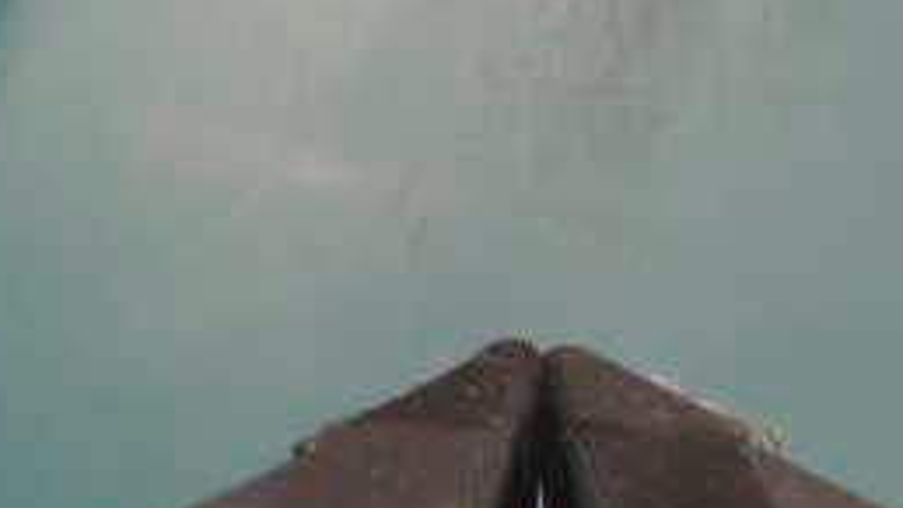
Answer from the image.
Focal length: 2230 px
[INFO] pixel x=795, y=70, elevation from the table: 0 mm
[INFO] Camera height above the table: 249 mm
